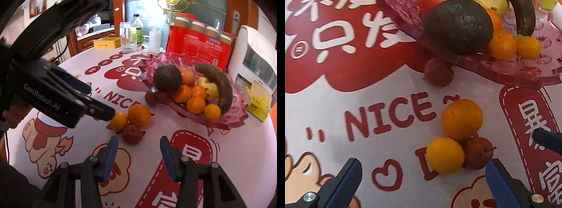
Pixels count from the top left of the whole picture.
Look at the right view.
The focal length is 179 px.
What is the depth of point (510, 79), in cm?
13.2
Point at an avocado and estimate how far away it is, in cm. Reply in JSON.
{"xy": [457, 26], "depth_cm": 13.2}
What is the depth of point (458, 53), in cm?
15.1
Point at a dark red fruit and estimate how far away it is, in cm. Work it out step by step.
Pixel: (439, 71)
Edges: (425, 66), (453, 79)
Span in the image = √((453 - 425)² + (79 - 66)²) = 31 px
Physical span ≈ 3.2 cm
Distance = focal length · physical span / span in the image = 179 · 3.2 / 31 = 18.5 cm
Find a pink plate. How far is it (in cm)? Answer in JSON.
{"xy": [539, 67], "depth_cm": 17.4}
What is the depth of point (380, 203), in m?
0.147
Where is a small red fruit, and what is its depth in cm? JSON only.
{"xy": [478, 153], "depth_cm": 15.3}
